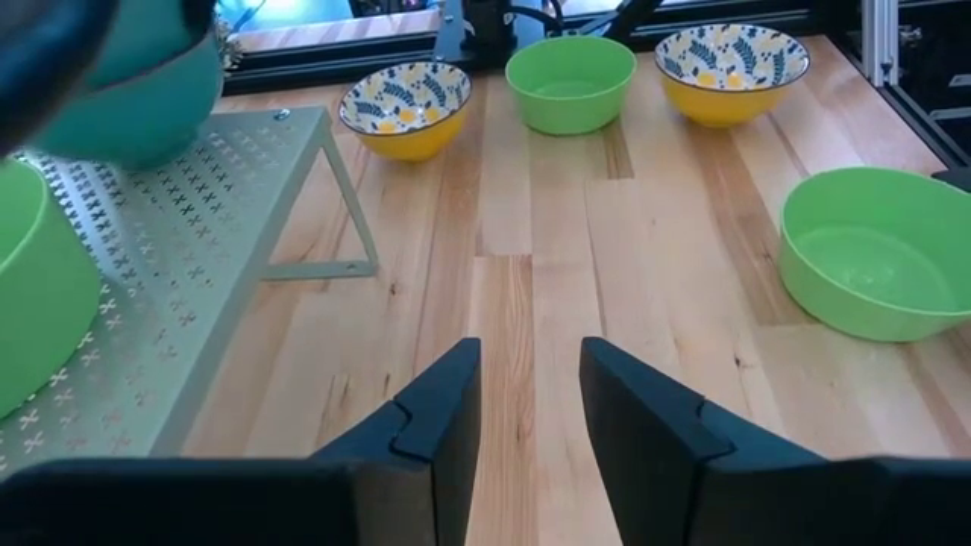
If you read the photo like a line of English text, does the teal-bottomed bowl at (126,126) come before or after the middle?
before
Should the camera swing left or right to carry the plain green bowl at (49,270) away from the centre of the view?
right
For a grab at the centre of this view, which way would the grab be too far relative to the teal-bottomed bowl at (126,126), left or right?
right
